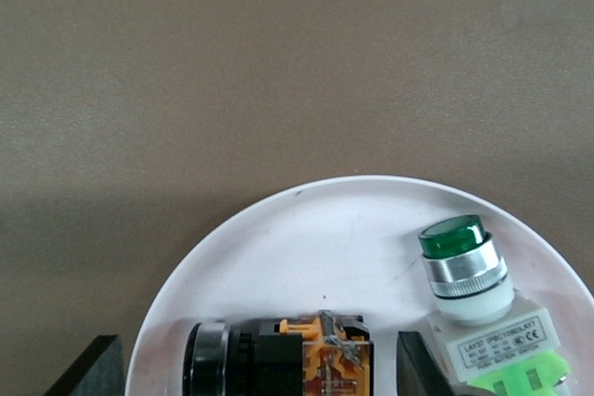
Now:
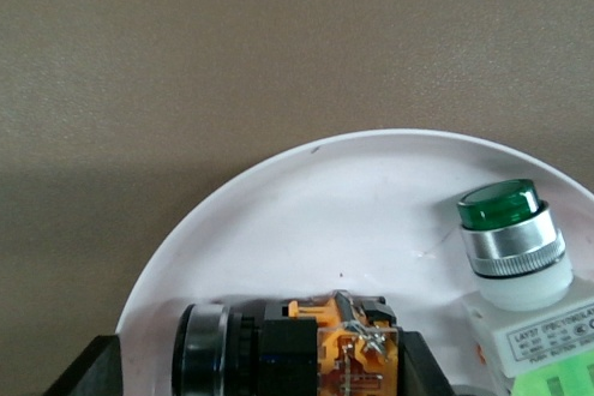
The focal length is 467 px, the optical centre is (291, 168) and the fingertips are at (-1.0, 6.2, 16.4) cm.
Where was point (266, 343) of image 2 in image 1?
[260, 355]
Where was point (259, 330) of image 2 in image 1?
[255, 344]
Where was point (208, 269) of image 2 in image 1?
[212, 293]
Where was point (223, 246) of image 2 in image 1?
[225, 273]
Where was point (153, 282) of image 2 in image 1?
[165, 305]
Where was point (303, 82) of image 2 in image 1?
[289, 134]
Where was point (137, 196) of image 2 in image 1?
[151, 231]
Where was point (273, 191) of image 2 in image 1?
[265, 226]
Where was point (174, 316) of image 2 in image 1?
[184, 333]
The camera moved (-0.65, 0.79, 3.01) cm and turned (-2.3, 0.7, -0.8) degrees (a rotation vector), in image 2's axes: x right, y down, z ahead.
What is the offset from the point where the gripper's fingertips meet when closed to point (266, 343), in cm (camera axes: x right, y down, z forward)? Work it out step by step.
In image 1: (260, 355)
Lens distortion: small, but the shift is too small to rely on once the turn is undone
Depth by eye ≈ 13.5 cm
Right of the camera = (x − centre x) × depth ÷ focal length = (266 − 291) × 13.5 ÷ 467 = -0.7 cm
Down from the camera = (y − centre y) × depth ÷ focal length = (343 − 168) × 13.5 ÷ 467 = 5.1 cm
Offset = (right, down, depth) − fingertips = (-0.7, 5.1, 13.5) − (-1.0, 6.2, 16.4) = (0.3, -1.1, -2.9) cm
If I closed now, would that point be between the fingertips? maybe
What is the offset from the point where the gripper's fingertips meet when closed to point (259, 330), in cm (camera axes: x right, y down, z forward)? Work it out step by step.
In image 1: (255, 344)
Lens distortion: small, but the shift is too small to rely on once the turn is undone
Depth by eye ≈ 14.7 cm
Right of the camera = (x − centre x) × depth ÷ focal length = (259 − 291) × 14.7 ÷ 467 = -1.0 cm
Down from the camera = (y − centre y) × depth ÷ focal length = (330 − 168) × 14.7 ÷ 467 = 5.1 cm
Offset = (right, down, depth) − fingertips = (-1.0, 5.1, 14.7) − (-1.0, 6.2, 16.4) = (0.0, -1.1, -1.7) cm
If I closed now, would that point be between the fingertips? maybe
